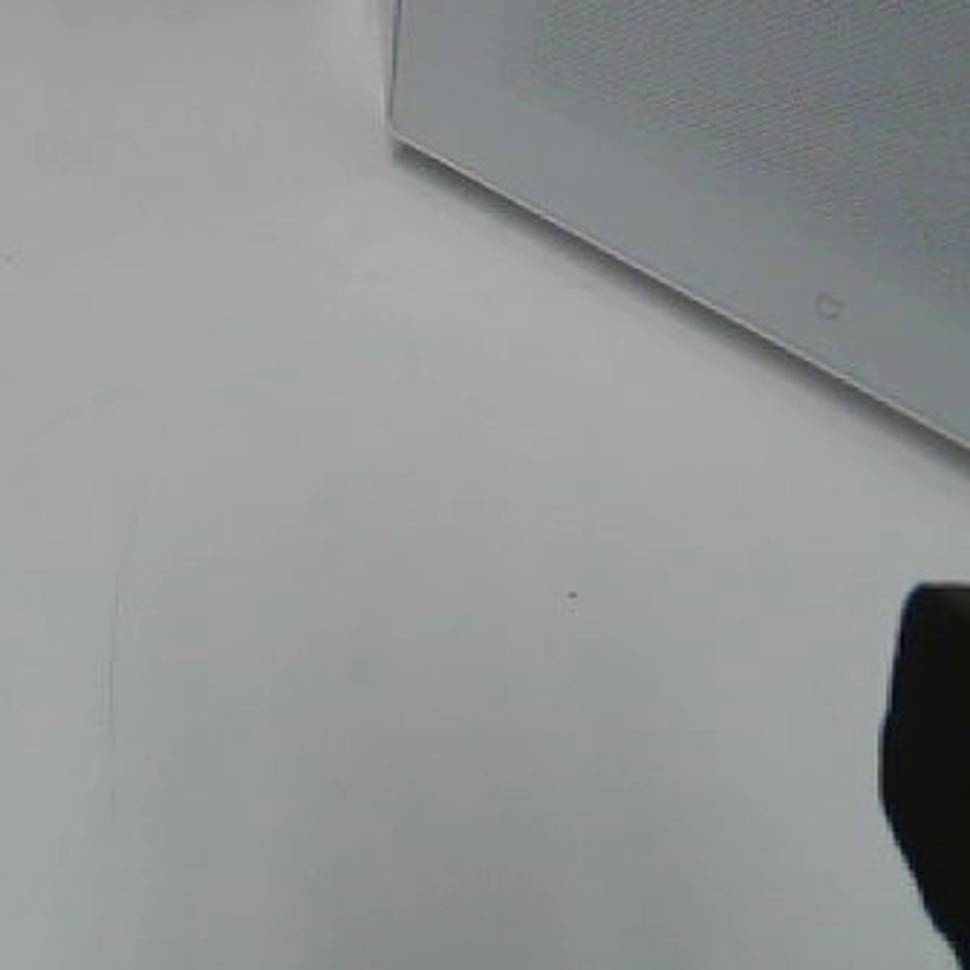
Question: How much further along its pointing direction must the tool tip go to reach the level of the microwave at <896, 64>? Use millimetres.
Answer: About 290 mm along the axis.

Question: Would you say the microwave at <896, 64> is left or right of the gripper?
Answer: It's right for the microwave at <896, 64>.

